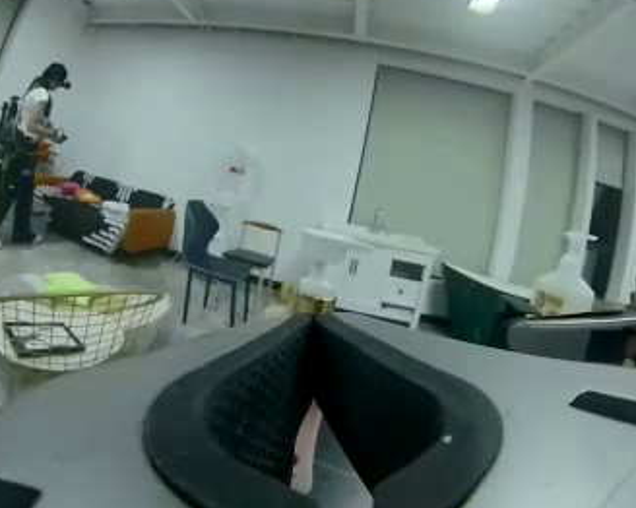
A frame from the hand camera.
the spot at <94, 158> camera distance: 2.95 m
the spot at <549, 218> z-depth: 2.88 m
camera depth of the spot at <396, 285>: 2.51 m
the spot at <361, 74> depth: 2.70 m
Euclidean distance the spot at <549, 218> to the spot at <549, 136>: 0.94 m
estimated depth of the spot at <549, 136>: 2.71 m
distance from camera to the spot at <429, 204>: 2.98 m
